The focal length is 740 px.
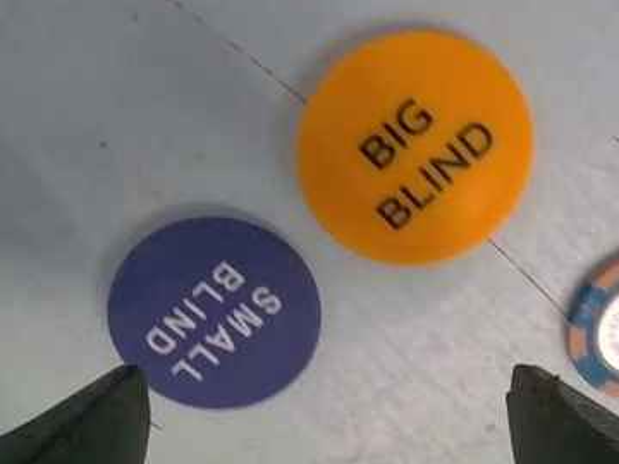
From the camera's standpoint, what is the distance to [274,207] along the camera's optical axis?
160mm

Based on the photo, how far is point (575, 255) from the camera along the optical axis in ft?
0.541

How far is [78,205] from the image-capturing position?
15.9 cm

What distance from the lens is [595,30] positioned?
14.7 cm

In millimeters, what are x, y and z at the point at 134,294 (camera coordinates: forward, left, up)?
(165, 39, -14)

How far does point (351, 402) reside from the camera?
0.584 ft

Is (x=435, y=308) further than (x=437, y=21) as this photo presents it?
Yes

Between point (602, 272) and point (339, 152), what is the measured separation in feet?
0.218

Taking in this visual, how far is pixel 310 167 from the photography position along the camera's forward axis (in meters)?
0.155

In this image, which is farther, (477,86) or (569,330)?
(569,330)

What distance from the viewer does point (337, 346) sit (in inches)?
6.79

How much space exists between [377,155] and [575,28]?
0.151 ft

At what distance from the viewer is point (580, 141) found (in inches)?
6.12

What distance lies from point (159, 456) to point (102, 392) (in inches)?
2.69

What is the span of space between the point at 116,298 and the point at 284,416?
0.164 ft

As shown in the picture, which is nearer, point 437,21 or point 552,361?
point 437,21

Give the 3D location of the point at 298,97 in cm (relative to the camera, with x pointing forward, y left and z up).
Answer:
(15.1, 0.2, 2.7)

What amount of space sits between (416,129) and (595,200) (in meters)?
0.044

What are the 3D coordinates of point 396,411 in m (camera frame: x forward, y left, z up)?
(0.179, -0.022, -0.044)

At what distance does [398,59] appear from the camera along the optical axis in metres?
0.147
